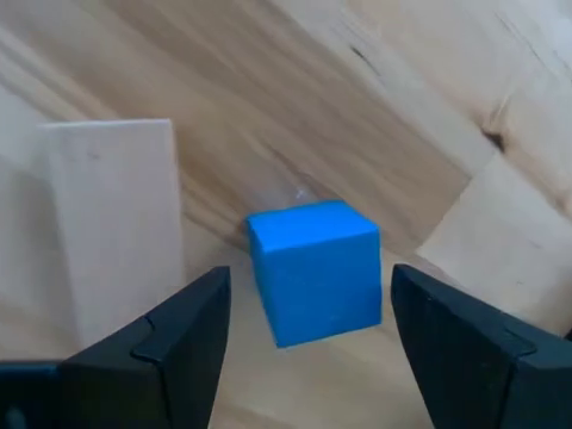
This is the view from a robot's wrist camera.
Which word, right or left, makes 'the plain tan wooden bar located at (111, 215) is not to the ___ of the gripper' true from the camera's view?
right

If the image is cropped to the columns between its right edge and the plain tan wooden bar located at (111, 215)'s center, is the small blue wooden cube located at (316, 271)'s center inside the crop?
yes

